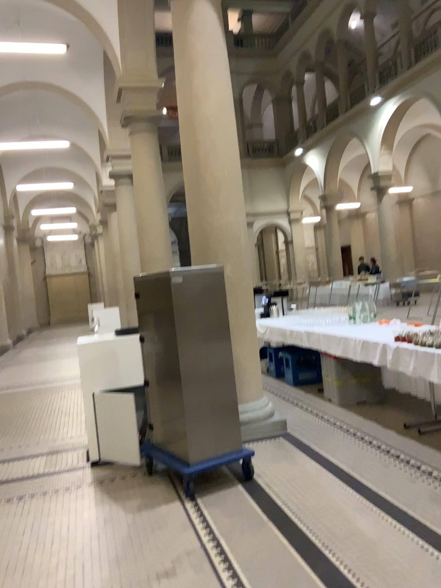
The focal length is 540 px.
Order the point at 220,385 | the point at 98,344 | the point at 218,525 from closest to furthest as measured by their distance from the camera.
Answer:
the point at 218,525, the point at 220,385, the point at 98,344

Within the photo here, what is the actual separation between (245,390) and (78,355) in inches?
59.5

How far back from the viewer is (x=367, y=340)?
4.65 metres

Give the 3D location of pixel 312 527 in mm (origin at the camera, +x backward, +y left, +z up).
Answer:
(-2915, -494, -1261)

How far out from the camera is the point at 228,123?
4.79 meters

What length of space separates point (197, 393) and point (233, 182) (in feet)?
6.66

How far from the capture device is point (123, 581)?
102 inches

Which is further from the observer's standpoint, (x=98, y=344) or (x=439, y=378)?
(x=98, y=344)

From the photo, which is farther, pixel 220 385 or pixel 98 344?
pixel 98 344

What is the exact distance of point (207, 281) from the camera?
3.65 metres

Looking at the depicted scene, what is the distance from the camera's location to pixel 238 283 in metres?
4.86

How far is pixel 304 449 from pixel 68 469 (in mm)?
1871

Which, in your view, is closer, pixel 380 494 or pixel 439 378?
pixel 380 494

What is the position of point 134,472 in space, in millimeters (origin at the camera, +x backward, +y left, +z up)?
(-4134, 656, -1354)

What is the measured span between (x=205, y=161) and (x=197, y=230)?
0.60m

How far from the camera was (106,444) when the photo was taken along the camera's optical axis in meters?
4.37

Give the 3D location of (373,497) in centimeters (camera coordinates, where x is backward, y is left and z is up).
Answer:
(-321, -91, -121)

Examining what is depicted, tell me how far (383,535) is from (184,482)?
1.41 metres

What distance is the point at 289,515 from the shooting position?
3.09 m

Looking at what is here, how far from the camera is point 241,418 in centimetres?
464

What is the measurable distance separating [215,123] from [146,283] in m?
1.76

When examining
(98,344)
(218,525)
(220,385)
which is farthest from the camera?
(98,344)

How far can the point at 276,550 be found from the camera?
2721mm
